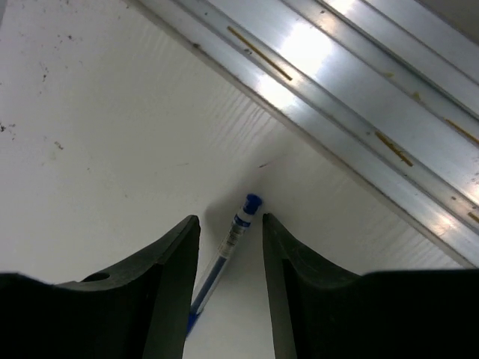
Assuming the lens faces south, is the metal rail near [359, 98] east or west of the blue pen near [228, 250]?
west
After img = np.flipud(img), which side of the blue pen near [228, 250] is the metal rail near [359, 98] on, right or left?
right
